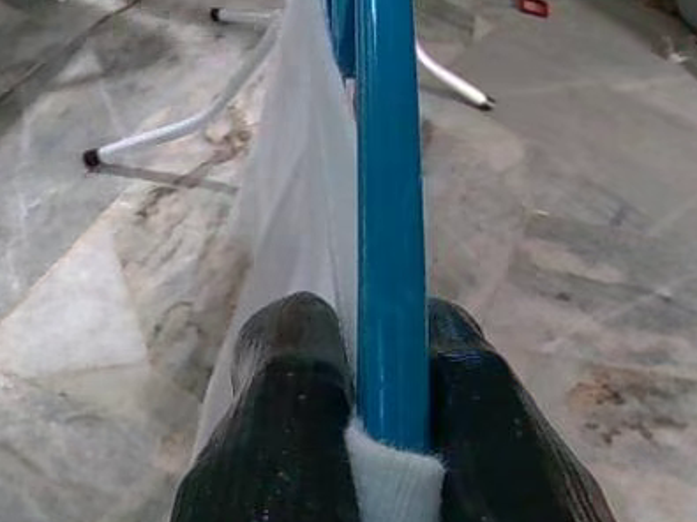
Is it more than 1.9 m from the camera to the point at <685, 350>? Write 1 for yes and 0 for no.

0

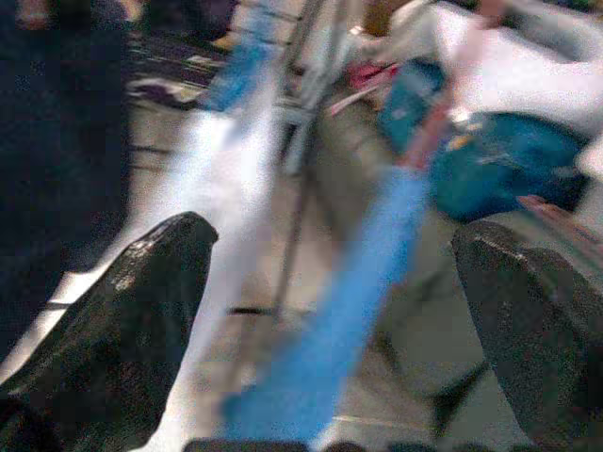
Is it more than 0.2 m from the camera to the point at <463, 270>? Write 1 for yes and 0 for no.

0

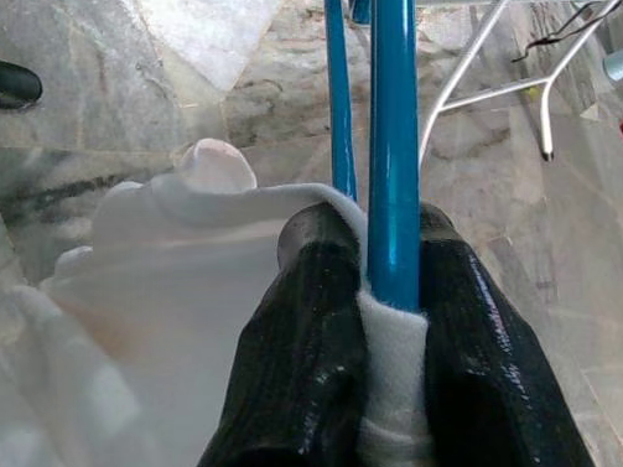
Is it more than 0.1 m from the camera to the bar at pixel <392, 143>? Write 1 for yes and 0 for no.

0

